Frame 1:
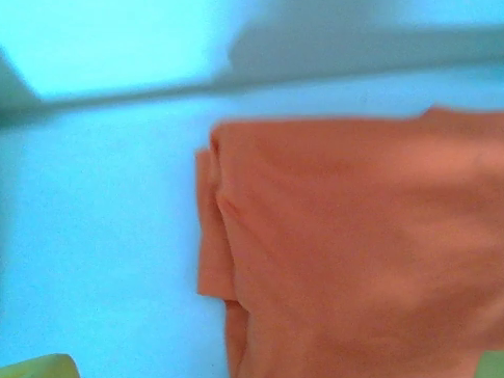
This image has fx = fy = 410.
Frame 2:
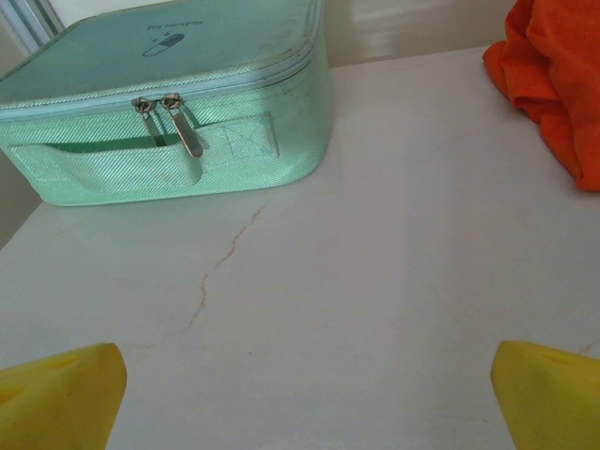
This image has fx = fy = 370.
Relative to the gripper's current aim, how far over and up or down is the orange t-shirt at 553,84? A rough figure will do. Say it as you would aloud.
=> right eighteen centimetres, then up five centimetres
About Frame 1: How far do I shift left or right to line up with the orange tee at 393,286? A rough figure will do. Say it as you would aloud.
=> right eight centimetres
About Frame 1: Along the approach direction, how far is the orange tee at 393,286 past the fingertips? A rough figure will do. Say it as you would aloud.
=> fifteen centimetres
